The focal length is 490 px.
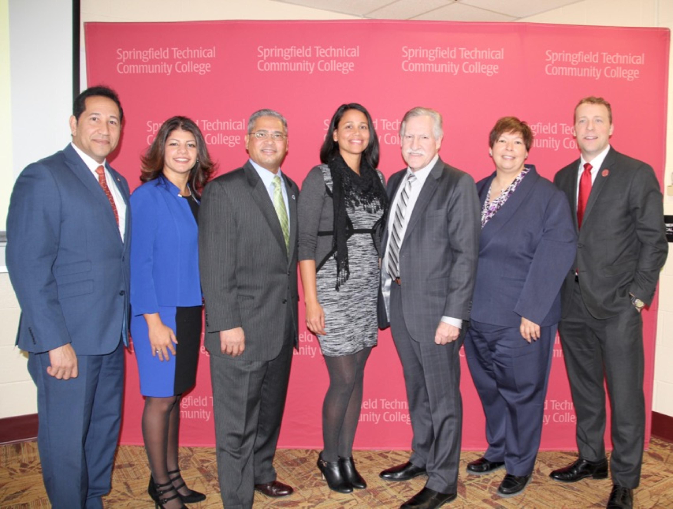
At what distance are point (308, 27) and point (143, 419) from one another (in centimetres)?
243

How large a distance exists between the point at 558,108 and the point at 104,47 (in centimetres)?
288

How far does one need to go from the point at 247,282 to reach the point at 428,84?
179cm

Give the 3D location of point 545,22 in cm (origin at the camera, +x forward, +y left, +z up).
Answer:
(439, -189, 210)

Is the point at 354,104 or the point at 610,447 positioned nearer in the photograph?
the point at 354,104

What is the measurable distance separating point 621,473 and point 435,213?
5.49ft

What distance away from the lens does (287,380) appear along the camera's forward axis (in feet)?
8.16

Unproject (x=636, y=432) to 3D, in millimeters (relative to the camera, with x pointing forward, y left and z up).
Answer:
(2514, -1550, -918)

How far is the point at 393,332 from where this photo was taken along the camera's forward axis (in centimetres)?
259

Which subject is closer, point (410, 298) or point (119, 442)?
point (410, 298)

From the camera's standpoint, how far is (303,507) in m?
2.53

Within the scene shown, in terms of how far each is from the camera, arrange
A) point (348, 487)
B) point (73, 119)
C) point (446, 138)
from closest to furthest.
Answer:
point (73, 119) < point (348, 487) < point (446, 138)

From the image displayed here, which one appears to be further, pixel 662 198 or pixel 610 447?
pixel 610 447

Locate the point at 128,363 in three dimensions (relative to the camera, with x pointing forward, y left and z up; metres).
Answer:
(3.15, 1.35, -0.70)

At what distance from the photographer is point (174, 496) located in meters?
2.36

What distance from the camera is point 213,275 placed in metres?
2.10

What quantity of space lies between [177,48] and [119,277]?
165cm

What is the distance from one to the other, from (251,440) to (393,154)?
191cm

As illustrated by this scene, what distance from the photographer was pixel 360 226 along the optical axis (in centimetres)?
248

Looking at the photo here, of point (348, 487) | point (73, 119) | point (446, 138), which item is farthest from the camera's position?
point (446, 138)

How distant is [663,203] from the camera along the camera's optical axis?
2920mm

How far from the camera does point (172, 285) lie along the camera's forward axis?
223cm

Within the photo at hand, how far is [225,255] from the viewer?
211 cm
